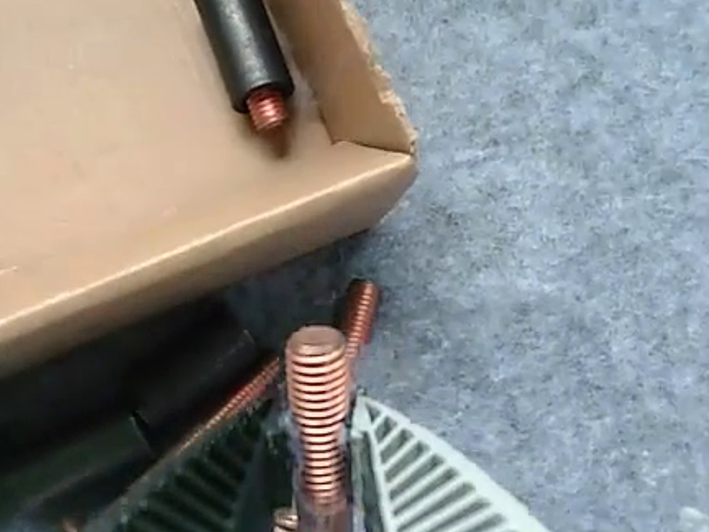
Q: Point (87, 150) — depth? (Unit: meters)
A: 0.202 m.
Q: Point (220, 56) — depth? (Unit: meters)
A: 0.202 m.
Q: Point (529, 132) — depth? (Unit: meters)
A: 0.219 m.
